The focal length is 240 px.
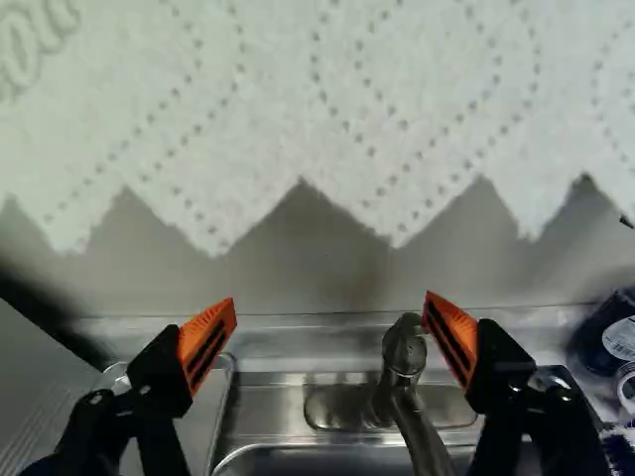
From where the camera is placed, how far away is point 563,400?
0.096 metres

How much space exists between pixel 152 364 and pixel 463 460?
41.9 cm

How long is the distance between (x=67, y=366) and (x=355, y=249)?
0.460m

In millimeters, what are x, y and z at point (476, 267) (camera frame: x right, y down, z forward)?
(209, 28, 329)

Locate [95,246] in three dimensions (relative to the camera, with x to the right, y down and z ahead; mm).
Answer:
(-299, -1, 303)

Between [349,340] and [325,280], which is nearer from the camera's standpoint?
[325,280]

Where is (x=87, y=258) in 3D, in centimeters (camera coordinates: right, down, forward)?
(-32.4, 1.5, 31.6)

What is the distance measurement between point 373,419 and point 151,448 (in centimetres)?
34.9

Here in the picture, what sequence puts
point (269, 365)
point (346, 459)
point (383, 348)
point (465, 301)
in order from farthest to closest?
point (269, 365) > point (465, 301) > point (346, 459) > point (383, 348)

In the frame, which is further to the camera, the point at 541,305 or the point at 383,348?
the point at 541,305

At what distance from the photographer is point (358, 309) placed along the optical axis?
38.9 cm

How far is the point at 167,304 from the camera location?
1.249 feet

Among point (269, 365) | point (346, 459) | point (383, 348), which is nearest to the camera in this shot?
point (383, 348)

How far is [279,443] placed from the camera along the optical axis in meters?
0.341

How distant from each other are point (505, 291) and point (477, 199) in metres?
0.190

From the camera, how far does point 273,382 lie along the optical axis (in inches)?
15.94

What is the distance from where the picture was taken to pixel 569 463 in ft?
0.251

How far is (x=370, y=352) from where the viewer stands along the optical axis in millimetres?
415

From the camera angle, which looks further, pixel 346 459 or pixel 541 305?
pixel 541 305

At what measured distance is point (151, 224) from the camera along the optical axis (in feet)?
0.924

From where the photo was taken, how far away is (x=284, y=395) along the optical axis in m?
0.389

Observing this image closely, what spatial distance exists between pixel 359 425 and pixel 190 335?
0.328 metres

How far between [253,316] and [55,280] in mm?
298
